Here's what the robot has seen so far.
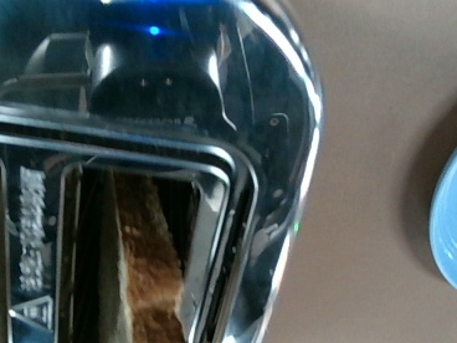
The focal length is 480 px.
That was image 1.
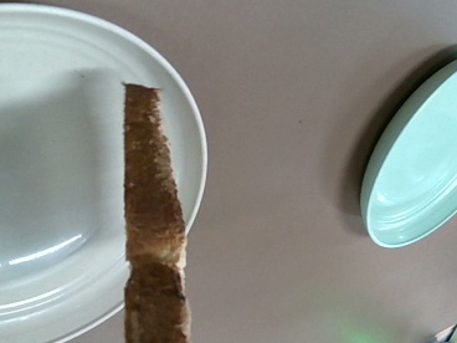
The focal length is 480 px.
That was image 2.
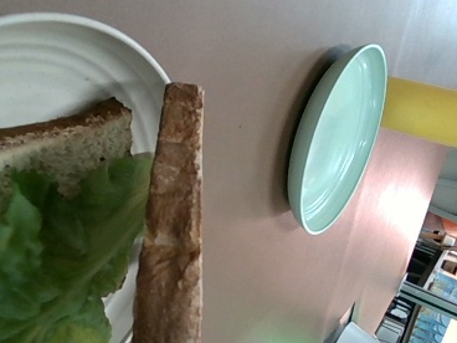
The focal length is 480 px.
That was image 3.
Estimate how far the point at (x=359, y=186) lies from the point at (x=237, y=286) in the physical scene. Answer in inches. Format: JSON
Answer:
{"result_in": 12.8}
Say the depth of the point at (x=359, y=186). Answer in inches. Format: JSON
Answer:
{"result_in": 28.0}
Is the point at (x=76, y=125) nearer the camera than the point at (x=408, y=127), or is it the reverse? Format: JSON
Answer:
{"result": "point at (x=76, y=125)"}
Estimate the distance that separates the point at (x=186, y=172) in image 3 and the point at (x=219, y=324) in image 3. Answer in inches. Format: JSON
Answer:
{"result_in": 12.7}
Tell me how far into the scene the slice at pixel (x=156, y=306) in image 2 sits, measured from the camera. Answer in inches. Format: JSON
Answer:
{"result_in": 4.9}
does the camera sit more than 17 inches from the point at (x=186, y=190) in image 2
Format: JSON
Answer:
{"result": false}
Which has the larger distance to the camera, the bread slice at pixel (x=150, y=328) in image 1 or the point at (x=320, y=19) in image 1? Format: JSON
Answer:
{"result": "point at (x=320, y=19) in image 1"}
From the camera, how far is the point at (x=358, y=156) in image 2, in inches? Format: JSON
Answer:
{"result_in": 15.8}
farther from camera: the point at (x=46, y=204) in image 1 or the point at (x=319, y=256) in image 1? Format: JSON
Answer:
{"result": "point at (x=319, y=256) in image 1"}
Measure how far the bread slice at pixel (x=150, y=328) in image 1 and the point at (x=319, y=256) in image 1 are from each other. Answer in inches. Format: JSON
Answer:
{"result_in": 10.2}
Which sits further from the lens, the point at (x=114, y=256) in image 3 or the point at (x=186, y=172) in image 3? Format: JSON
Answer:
{"result": "point at (x=114, y=256) in image 3"}
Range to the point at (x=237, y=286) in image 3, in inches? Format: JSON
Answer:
{"result_in": 17.8}
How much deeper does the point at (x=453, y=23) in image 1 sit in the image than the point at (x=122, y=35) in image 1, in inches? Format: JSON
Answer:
{"result_in": 7.6}
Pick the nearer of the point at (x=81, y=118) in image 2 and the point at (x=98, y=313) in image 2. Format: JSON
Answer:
{"result": "point at (x=81, y=118) in image 2"}
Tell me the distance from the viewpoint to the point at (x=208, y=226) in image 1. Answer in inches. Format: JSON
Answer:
{"result_in": 5.3}
